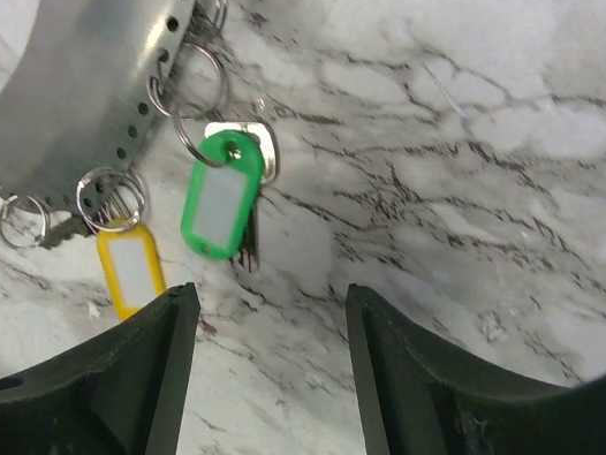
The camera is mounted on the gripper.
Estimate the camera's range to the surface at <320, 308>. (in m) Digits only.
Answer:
0.159
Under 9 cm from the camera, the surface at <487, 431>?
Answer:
Yes
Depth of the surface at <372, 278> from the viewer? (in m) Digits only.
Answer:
0.149
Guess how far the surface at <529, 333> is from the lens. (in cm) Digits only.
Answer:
14.1
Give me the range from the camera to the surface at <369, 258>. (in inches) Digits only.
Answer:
5.8
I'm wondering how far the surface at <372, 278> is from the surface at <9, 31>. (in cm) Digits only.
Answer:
15.1
